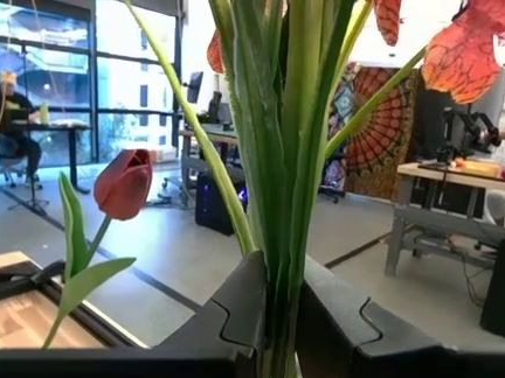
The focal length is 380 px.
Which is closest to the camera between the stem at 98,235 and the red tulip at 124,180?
The red tulip
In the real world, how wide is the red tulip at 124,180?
3.4 cm
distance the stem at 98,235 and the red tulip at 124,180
6.0 cm
